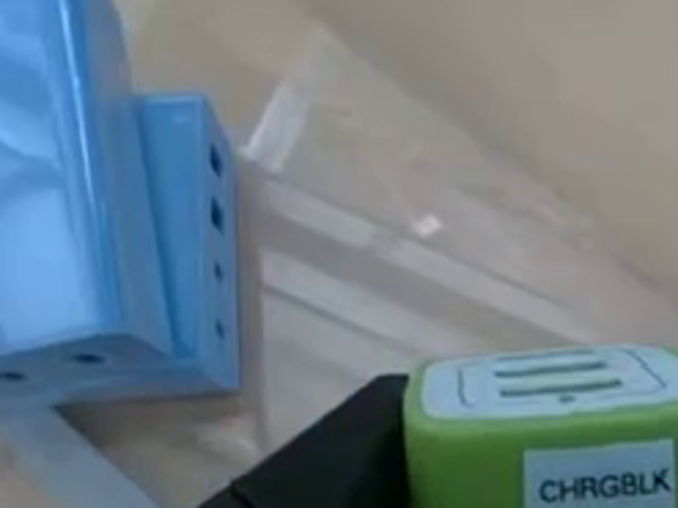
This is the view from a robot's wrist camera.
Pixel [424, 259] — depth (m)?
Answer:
about 0.17 m
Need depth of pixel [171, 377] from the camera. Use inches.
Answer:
about 5 in
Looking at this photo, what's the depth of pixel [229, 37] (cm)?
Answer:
about 19 cm
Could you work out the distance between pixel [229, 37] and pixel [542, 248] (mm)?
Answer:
about 76 mm
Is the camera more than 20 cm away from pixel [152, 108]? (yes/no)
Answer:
no
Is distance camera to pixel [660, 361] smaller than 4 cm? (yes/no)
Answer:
no
